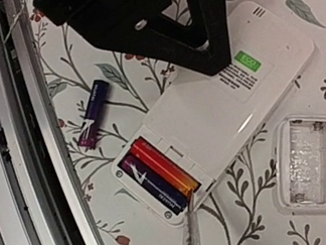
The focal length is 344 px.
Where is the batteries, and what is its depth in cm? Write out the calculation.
Position in the image: (157, 175)
Edges: (128, 151), (188, 200)
Size in the image = sqrt((188 - 128)^2 + (200 - 151)^2) = 77 px
Real size: about 4.3 cm
Depth = focal length * real size / size in the image = 344 * 4.3 / 77 = 19.2 cm
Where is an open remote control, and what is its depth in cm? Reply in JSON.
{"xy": [214, 107], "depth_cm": 18.8}
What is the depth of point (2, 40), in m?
0.234
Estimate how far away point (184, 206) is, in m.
0.185
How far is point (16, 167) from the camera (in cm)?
21.3
